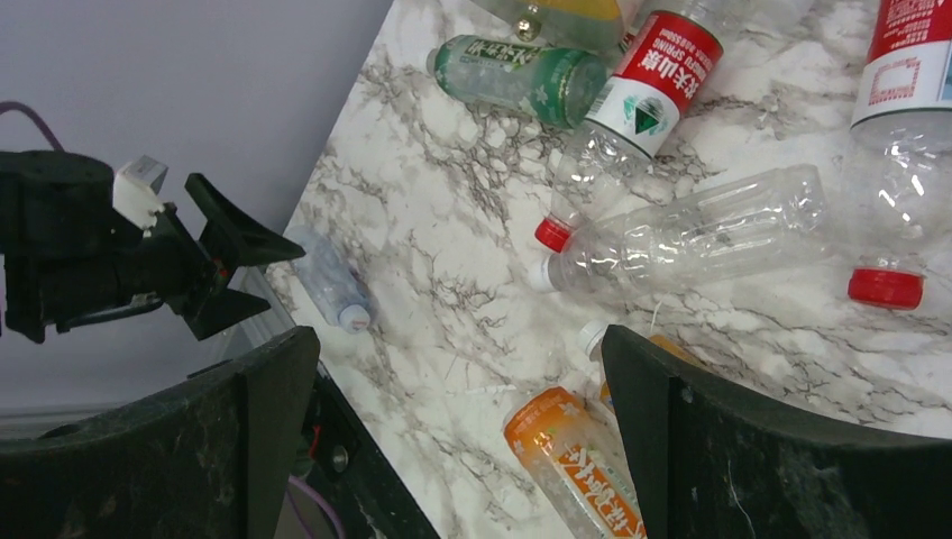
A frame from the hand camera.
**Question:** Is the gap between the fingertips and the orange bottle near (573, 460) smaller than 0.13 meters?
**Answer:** no

